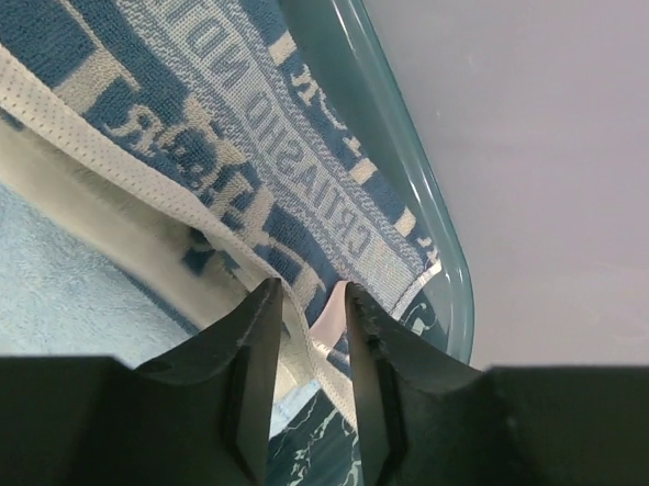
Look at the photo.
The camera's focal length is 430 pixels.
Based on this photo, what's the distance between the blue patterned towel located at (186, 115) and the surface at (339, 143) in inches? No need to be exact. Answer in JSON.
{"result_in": 3}
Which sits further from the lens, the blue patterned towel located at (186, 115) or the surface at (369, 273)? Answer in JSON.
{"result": "surface at (369, 273)"}
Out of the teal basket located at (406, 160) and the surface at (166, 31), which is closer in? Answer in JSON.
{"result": "surface at (166, 31)"}
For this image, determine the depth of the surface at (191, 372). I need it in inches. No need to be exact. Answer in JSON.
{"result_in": 3}
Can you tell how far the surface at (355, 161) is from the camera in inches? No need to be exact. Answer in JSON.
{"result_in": 8}
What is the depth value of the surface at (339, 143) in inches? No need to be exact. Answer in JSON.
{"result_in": 8}
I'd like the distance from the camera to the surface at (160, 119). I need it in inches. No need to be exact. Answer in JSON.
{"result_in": 6}
